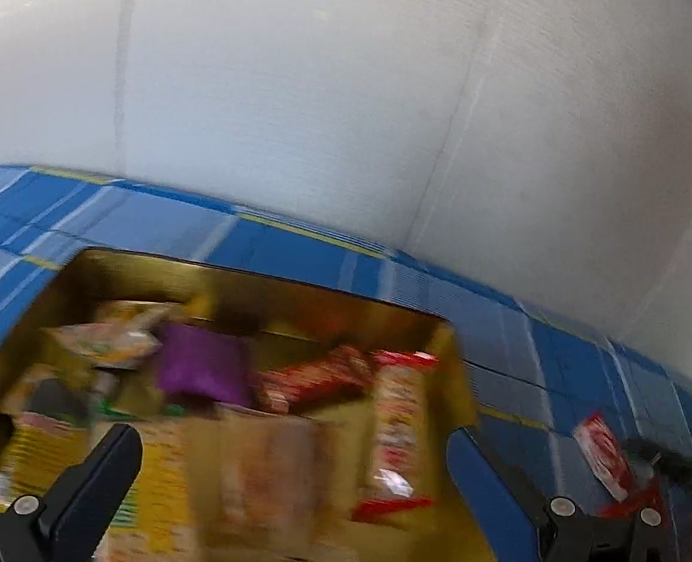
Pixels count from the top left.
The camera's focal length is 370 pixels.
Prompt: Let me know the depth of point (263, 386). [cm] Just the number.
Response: 22.1

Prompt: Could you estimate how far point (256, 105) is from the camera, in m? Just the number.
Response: 0.374

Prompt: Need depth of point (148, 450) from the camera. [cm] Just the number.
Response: 15.5

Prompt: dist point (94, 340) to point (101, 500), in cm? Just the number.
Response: 15.2

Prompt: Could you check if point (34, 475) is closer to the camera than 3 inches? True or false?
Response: false

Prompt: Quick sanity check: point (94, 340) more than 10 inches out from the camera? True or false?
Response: false

